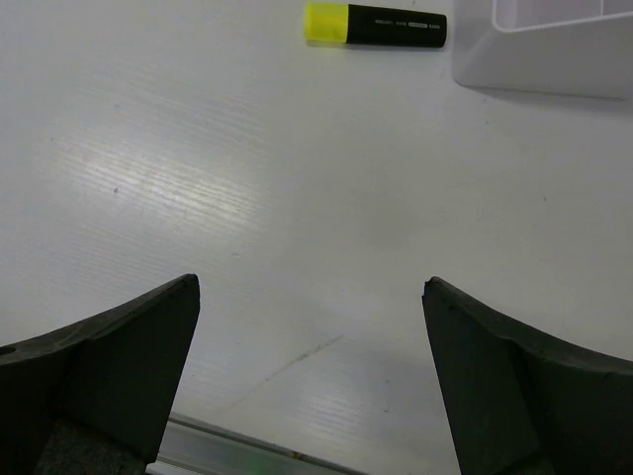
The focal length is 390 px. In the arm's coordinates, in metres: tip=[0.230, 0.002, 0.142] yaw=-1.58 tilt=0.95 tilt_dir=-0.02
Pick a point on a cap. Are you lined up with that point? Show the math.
Cap: pixel (323, 19)
Going straight down, the gripper lands at: (314, 276)
Gap right in the picture ≈ 0.005 m
Gap up in the picture ≈ 0.181 m
Picture right, in the arm's axes = (cos(yaw), sin(yaw)) = (cos(-1.58), sin(-1.58)) = (-0.009, -1.000)
Picture up, in the arm's axes = (-sin(yaw), cos(yaw)) = (1.000, -0.009)
Move = gap right * picture right + gap up * picture up = 0.005 * (-0.009, -1.000) + 0.181 * (1.000, -0.009) = (0.181, -0.007) m
Target = tip + move = (0.230, 0.002) + (0.181, -0.007) = (0.411, -0.005) m
Distance to move = sqrt(0.181^2 + (-0.007)^2) = 0.181 m
Lined up (within 0.02 m)? 0.181 >= 0.02, so no
